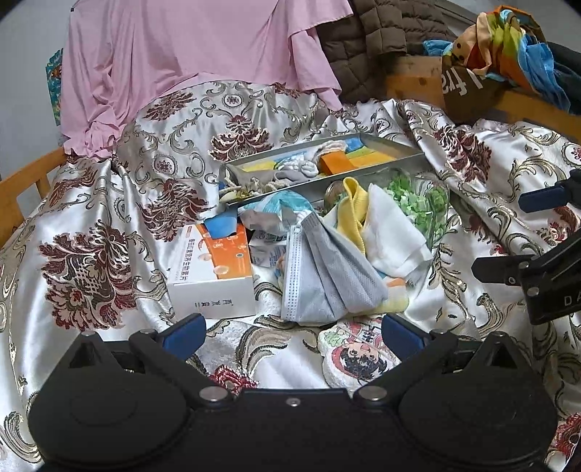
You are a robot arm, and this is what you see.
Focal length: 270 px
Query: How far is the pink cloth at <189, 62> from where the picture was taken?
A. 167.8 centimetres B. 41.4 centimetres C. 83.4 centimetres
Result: C
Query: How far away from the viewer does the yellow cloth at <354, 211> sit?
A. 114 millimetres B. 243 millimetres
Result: B
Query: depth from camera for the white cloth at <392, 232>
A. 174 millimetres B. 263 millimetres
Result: B
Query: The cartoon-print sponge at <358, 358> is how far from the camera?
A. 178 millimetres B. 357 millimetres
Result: A
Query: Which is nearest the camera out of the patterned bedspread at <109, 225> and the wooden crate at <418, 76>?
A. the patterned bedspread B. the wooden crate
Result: A
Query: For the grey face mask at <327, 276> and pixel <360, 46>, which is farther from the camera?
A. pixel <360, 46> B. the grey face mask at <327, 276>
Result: A
